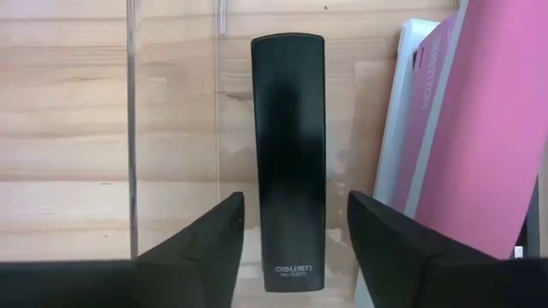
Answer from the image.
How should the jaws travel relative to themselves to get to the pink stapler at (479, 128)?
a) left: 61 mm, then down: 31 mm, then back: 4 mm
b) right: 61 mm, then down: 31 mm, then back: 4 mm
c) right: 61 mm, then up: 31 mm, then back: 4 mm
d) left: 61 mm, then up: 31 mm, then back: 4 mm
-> c
